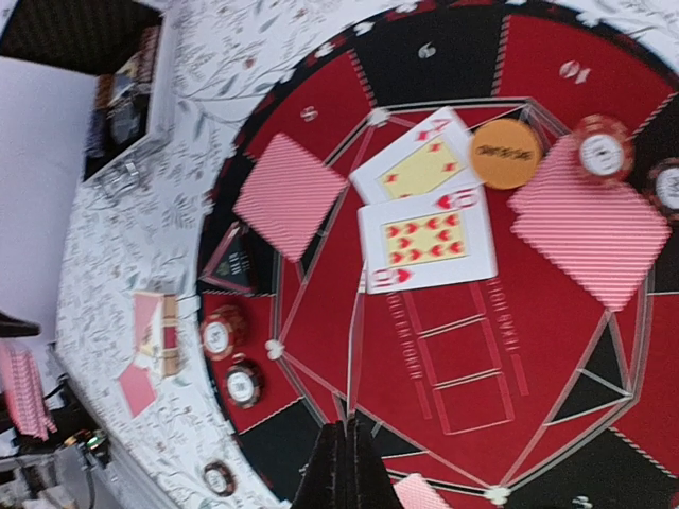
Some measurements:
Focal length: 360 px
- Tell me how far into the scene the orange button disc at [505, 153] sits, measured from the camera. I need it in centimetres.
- 21.3 centimeters
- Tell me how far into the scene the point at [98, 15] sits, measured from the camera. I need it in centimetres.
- 34.5 centimeters
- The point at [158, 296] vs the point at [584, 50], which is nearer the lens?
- The point at [584, 50]
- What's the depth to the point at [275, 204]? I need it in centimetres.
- 30.0 centimeters
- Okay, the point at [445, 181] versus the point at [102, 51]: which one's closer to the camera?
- The point at [445, 181]
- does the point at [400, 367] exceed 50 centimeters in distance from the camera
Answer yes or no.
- No
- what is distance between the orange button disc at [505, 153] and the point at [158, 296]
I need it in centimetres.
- 34.4 centimeters
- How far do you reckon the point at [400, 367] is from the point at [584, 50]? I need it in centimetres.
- 26.4 centimeters
